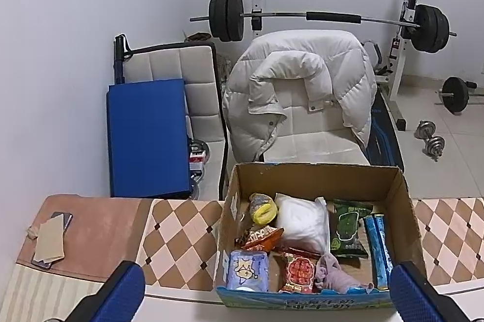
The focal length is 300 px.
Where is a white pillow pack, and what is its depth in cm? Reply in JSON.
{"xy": [302, 219], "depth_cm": 53.3}
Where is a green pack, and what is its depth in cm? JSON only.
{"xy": [348, 212], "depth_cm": 54.7}
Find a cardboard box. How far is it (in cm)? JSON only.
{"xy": [378, 186], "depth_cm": 57.8}
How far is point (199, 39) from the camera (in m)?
1.751
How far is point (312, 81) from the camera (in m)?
1.036
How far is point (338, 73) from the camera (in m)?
1.026
